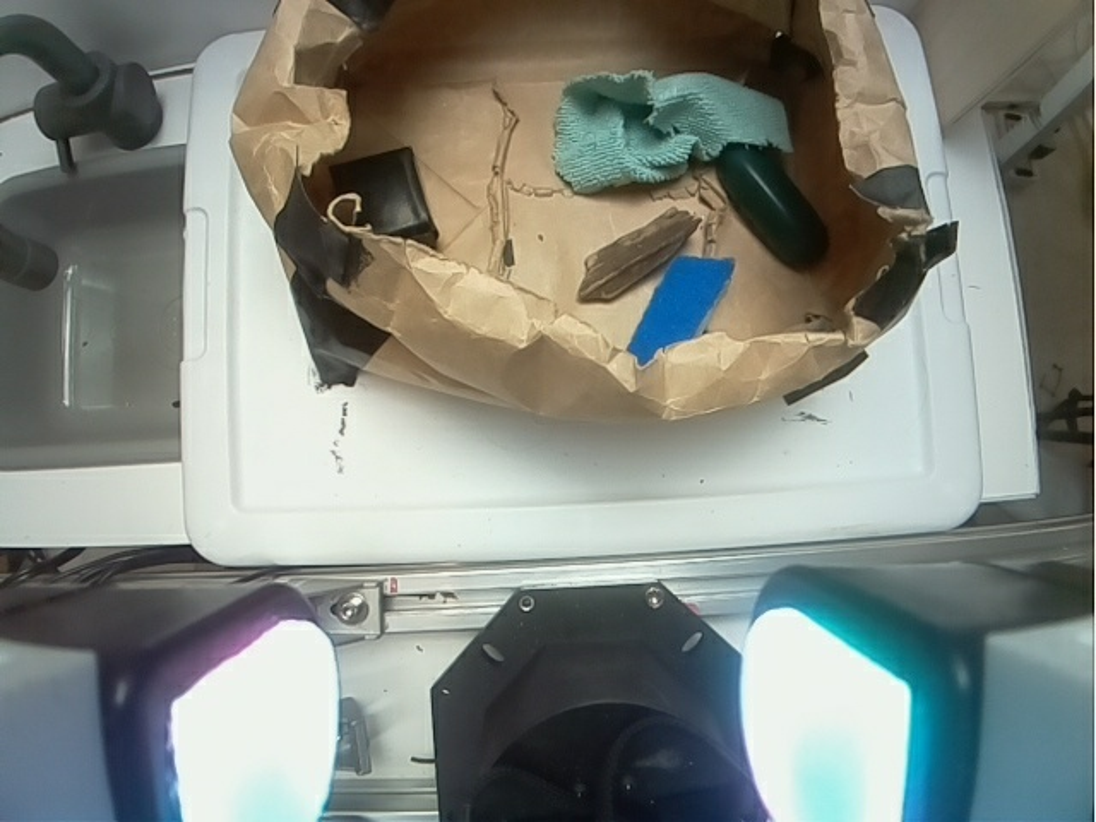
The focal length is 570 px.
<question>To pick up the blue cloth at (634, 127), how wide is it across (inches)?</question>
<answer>1.8 in</answer>
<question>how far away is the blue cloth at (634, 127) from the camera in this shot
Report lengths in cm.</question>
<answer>27.5 cm</answer>
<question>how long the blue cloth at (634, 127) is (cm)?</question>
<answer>11.1 cm</answer>
